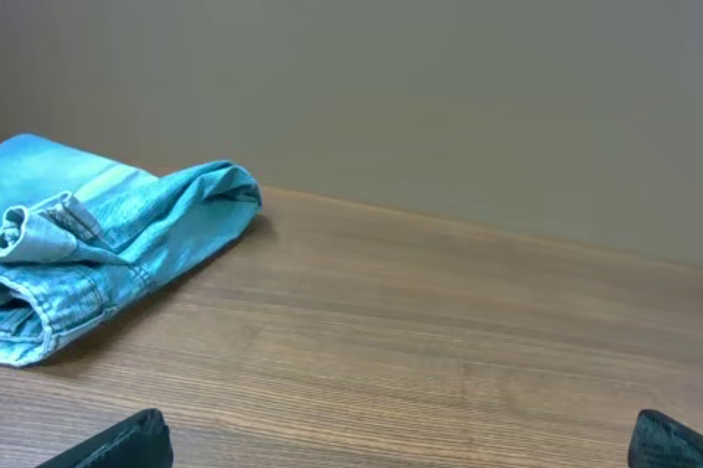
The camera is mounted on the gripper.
**Question:** You're trying to reach the garment @ x=69, y=232. Move left or right? Reply in plain English.
**Answer:** Looks like left.

**Question:** Question for the scene: gripper goes 10 centimetres ahead in its facing direction — is the garment @ x=69, y=232 still beyond it? Return a boolean.
**Answer:** true

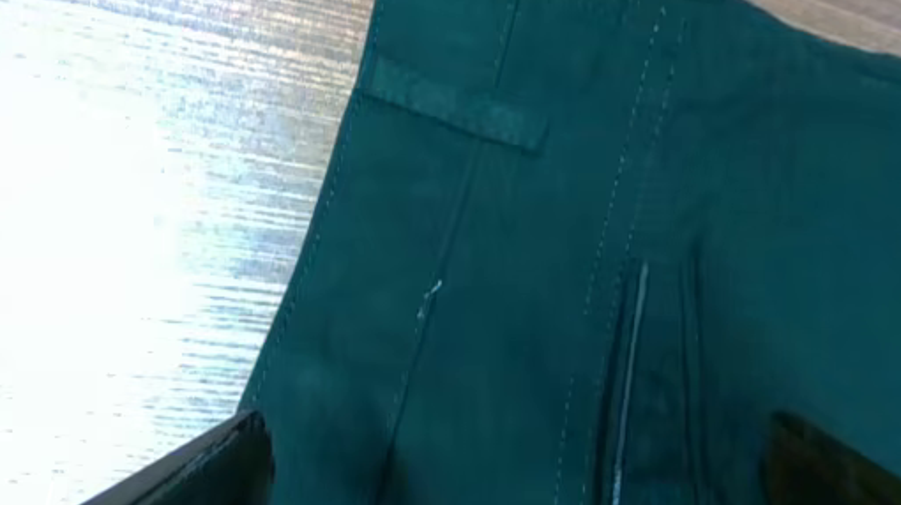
**Question:** You're trying to reach the garment @ x=675, y=191. Move left or right? Reply in plain English.
**Answer:** Looks like right.

**Question:** Question for the scene: gripper goes 5 centimetres ahead in its facing direction — is the garment @ x=675, y=191 still beyond it? Return a boolean.
**Answer:** true

